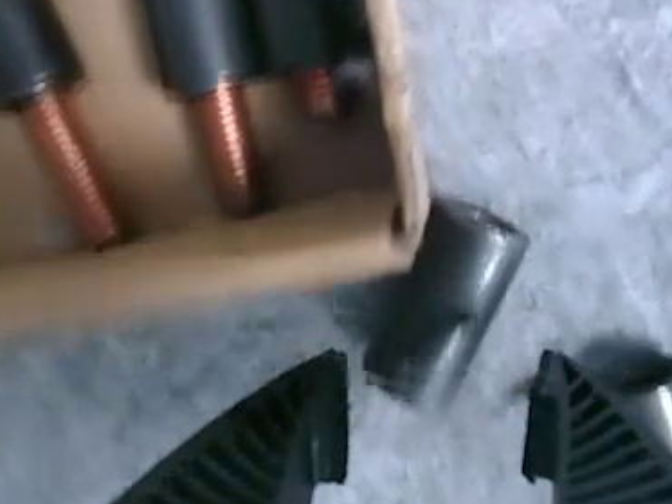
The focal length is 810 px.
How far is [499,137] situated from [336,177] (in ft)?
0.100

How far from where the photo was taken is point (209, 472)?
0.101 metres

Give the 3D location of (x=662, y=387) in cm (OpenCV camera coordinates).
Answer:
(5.4, 2.3, 13.2)

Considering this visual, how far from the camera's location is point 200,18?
13.4cm

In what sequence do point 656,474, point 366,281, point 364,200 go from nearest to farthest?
point 656,474 < point 364,200 < point 366,281

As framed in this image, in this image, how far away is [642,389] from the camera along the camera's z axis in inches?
5.31

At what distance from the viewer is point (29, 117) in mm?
148

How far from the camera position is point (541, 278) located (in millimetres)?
145

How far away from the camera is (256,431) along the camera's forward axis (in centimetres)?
11.0

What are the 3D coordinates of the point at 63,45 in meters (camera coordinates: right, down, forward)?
(-0.047, -0.036, 0.145)

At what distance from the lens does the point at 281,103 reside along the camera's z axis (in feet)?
0.482

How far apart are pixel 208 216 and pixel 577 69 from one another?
2.83 inches

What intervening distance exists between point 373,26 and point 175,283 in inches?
1.58

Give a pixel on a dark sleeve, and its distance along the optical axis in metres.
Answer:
(449, 283), 0.134 metres

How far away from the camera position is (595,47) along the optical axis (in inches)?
5.36

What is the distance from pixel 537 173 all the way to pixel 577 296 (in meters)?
0.023

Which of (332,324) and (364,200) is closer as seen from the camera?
(364,200)

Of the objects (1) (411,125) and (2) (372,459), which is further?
(2) (372,459)

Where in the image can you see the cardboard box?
[87,267]
